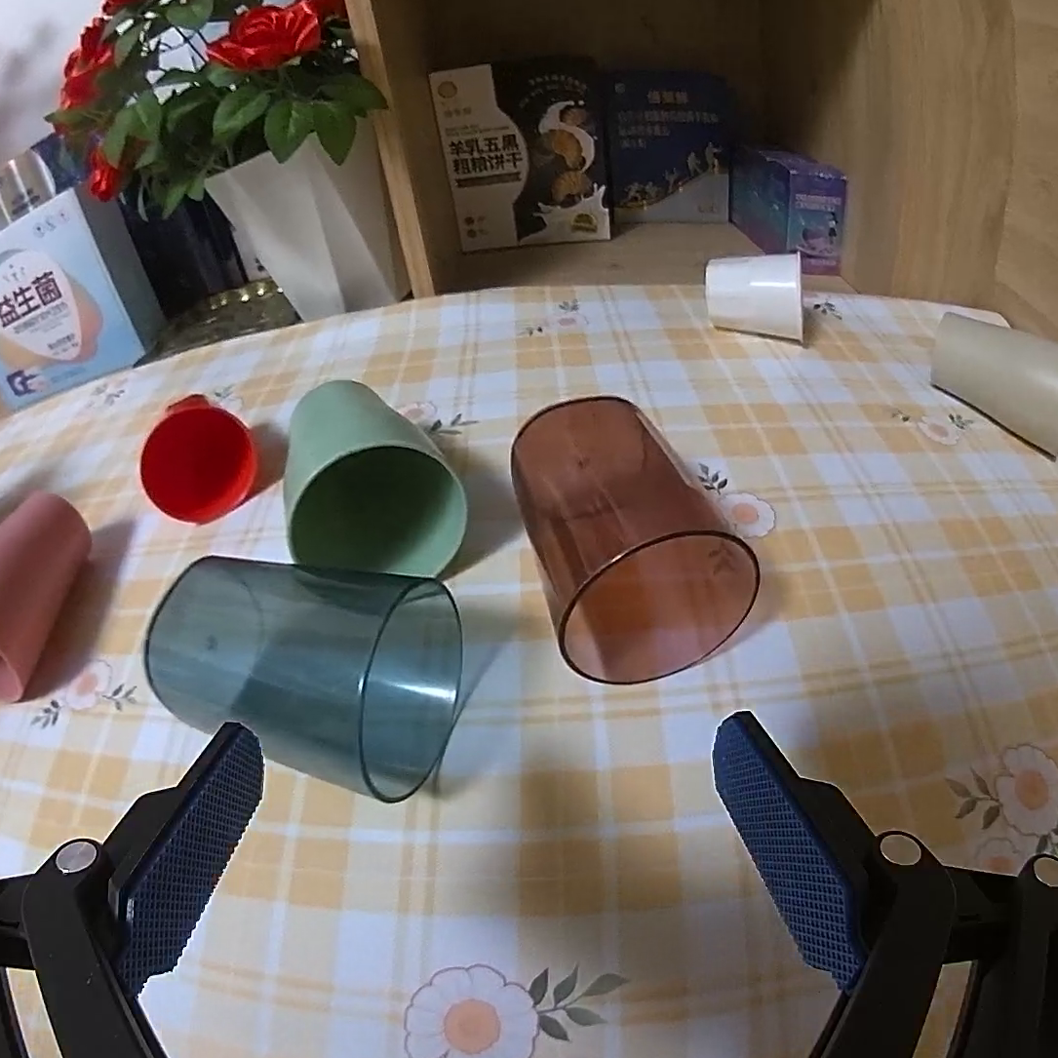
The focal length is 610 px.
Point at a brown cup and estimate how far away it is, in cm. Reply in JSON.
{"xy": [646, 575], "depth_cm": 19.6}
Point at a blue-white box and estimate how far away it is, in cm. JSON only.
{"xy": [56, 302], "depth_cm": 52.3}
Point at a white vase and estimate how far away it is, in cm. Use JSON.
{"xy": [316, 218], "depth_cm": 41.8}
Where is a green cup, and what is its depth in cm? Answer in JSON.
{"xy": [375, 500], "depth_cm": 27.3}
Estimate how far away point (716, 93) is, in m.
0.499
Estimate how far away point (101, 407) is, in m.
0.467
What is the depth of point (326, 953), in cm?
15.7
